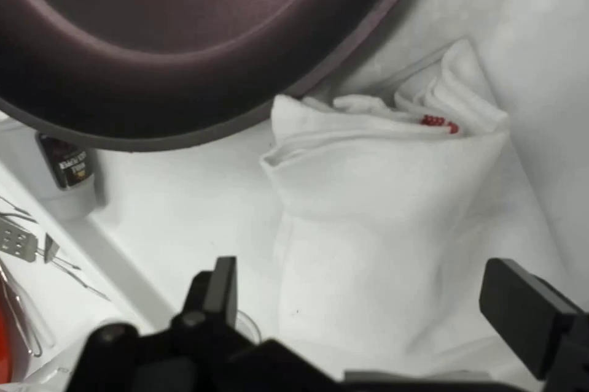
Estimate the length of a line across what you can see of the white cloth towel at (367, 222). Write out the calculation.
True span ≈ 13.1 cm
Edges: (273, 251), (524, 174)
Span in pixels = √((524 - 273)² + (251 - 174)²) = 263 px
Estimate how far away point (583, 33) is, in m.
0.20
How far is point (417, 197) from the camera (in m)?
0.19
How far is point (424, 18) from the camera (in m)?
0.21
